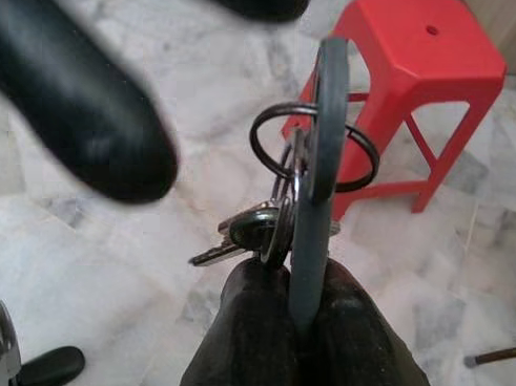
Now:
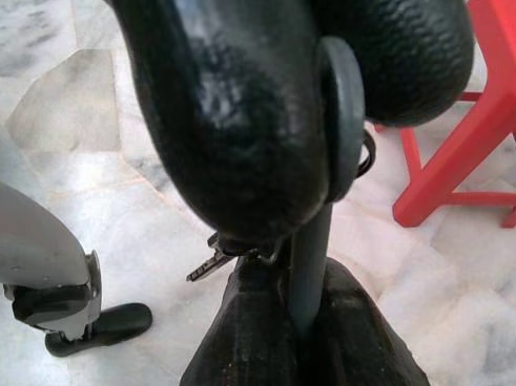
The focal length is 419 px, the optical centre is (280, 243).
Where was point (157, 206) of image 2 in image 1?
[73, 243]
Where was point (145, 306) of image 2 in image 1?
[75, 348]
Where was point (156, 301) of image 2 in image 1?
[86, 341]
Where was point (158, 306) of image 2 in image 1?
[89, 346]
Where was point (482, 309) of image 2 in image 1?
[406, 292]
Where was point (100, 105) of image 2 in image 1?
out of view
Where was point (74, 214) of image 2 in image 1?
out of view
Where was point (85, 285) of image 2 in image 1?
out of view
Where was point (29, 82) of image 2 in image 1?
out of view
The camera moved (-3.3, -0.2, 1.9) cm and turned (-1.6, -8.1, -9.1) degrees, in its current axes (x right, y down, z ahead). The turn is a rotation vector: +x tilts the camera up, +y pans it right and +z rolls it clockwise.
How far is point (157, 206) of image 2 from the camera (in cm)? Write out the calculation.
Same point in image 1: (73, 243)
Lens distortion: small
With the camera's turn undone = (73, 243) rotated by (1.6, 8.1, 9.1) degrees = (145, 205)
Disparity in x = 145 − 157 = -12 px
Pixels from centre = 145 − 280 = -135 px
Depth = (focal length × move right − pixels from centre × move ahead) ÷ disparity = (419 × (-3.3) − (-135) × 1.9) ÷ (-12) = (-1382.7 − (-256.5)) ÷ (-12) = -1126.2 ÷ (-12) = 93.9 cm
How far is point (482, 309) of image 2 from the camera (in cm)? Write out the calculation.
Same point in image 1: (406, 292)
Lens distortion: small
With the camera's turn undone = (406, 292) rotated by (1.6, 8.1, 9.1) degrees = (464, 308)
Disparity in x = 464 − 482 = -18 px
Pixels from centre = 464 − 280 = 184 px
Depth = (focal length × move right − pixels from centre × move ahead) ÷ disparity = (419 × (-3.3) − 184 × 1.9) ÷ (-18) = (-1382.7 − 349.6) ÷ (-18) = -1732.3 ÷ (-18) = 96.2 cm
